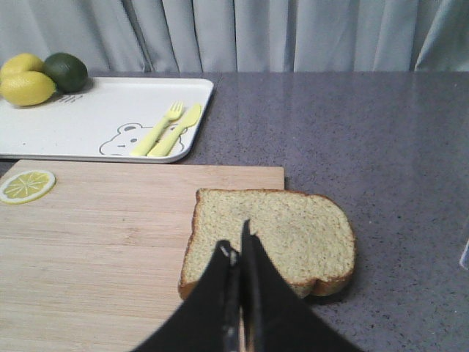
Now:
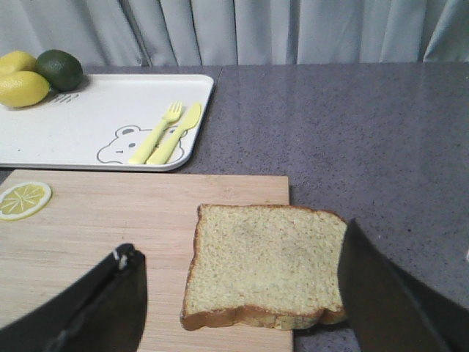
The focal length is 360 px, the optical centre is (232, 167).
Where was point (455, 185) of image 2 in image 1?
[443, 178]
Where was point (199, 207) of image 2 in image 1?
[198, 191]
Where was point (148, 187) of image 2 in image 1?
[149, 175]
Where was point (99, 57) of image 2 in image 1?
[103, 62]
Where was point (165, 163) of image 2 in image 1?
[165, 155]
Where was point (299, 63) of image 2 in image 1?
[295, 71]
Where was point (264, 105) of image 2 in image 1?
[261, 107]
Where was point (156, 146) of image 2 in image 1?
[157, 141]
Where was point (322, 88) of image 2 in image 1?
[317, 93]
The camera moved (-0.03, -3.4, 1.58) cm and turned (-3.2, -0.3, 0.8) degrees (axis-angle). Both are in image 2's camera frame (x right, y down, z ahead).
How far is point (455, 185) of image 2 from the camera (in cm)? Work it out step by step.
Match in image 1: (443, 178)
Lens distortion: small
Corrected for the turn = (443, 178) rotated by (3.2, 0.3, -0.8) degrees = (446, 155)
Disparity in y = 155 - 185 = -30 px
Pixels from centre = 155 - 167 = -12 px
Depth = (focal length * move down - pixels from centre * move ahead) / disparity = (360 * (-3.4) - (-12) * 1.58) / (-30) = (-1224 - (-18.96)) / (-30) = -1205.04 / (-30) = 40.2 cm
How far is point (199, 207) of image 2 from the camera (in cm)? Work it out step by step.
Match in image 1: (198, 191)
Lens distortion: small
Corrected for the turn = (198, 191) rotated by (3.2, 0.3, -0.8) degrees = (200, 171)
Disparity in y = 171 - 207 = -36 px
Pixels from centre = 171 - 167 = 4 px
Depth = (focal length * move down - pixels from centre * move ahead) / disparity = (360 * (-3.4) - 4 * 1.58) / (-36) = (-1224 - 6.32) / (-36) = -1230.32 / (-36) = 34.2 cm
